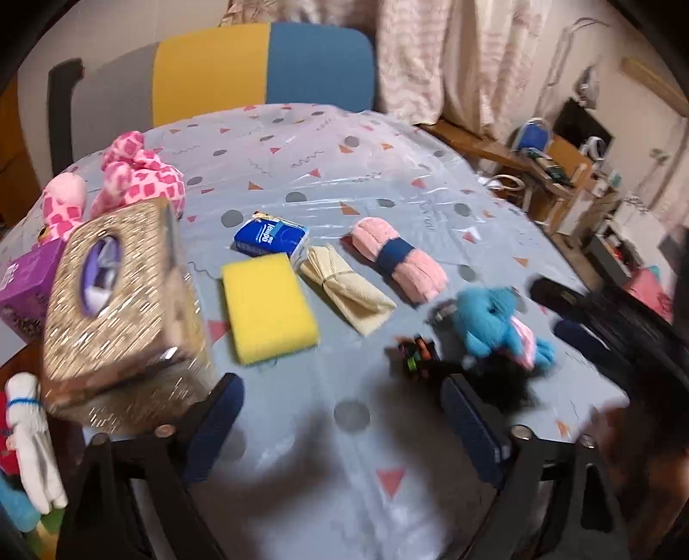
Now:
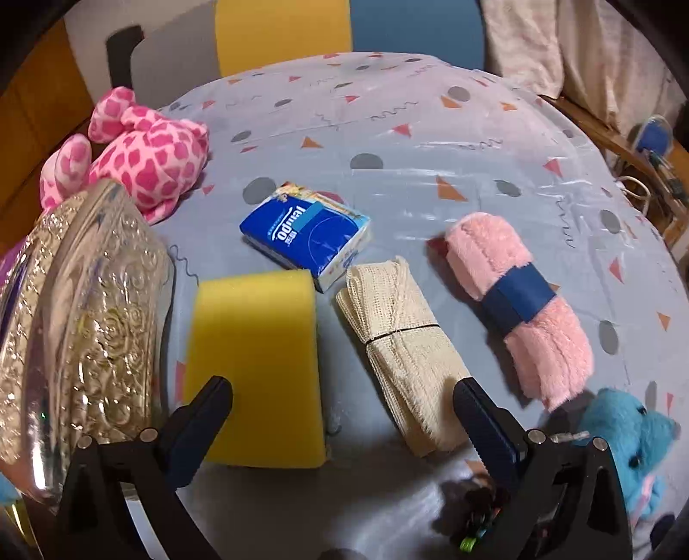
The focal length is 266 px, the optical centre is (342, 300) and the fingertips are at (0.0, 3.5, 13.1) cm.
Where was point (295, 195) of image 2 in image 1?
[265, 218]
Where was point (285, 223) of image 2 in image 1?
[264, 233]
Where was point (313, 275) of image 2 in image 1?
[288, 255]
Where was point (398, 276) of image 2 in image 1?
[330, 251]
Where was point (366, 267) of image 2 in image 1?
[315, 247]
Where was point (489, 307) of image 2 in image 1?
[381, 263]
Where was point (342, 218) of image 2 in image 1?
[296, 228]
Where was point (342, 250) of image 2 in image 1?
[299, 244]
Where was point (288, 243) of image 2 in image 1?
[269, 243]
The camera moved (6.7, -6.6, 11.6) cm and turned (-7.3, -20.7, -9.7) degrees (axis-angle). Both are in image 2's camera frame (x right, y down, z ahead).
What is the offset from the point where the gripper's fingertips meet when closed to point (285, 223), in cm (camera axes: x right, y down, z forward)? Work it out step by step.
In image 1: (264, 233)
Lens distortion: small
With the camera's turn undone = (264, 233) rotated by (7.3, 20.7, 9.7) degrees = (376, 194)
Shift in x = 376 - 285 = 91 px
Pixels from centre = 376 - 342 = 34 px
Depth = (focal length * move right - pixels from centre * move ahead) / shift = (266 * 6.7 - 34 * 11.6) / 91 = (1782.2 - 394.4) / 91 = 1387.8 / 91 = 15.3 cm
Right of the camera ~ -3.4 cm
Down from the camera ~ -4.7 cm
Offset = (right, down, depth) - fingertips = (-3.4, -4.7, 15.3) - (0.0, 3.5, 13.1) = (-3.4, -8.2, 2.2) cm
Between the fingers? no
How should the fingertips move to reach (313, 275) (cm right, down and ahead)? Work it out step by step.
In image 1: (288, 255)
Lens distortion: small
With the camera's turn undone = (288, 255) rotated by (7.3, 20.7, 9.7) degrees = (396, 219)
Shift in x = 396 - 313 = 83 px
Pixels from centre = 396 - 342 = 54 px
Depth = (focal length * move right - pixels from centre * move ahead) / shift = (266 * 6.7 - 54 * 11.6) / 83 = (1782.2 - 626.4) / 83 = 1155.8 / 83 = 13.9 cm
Right of the camera = (x - centre x) * depth / focal length = (313 - 342) * 13.9 / 266 = -1.5 cm
Down from the camera = (y - centre y) * depth / focal length = (275 - 300) * 13.9 / 266 = -1.3 cm
Offset = (right, down, depth) - fingertips = (-1.5, -1.3, 13.9) - (0.0, 3.5, 13.1) = (-1.5, -4.8, 0.8) cm
Between the fingers? no
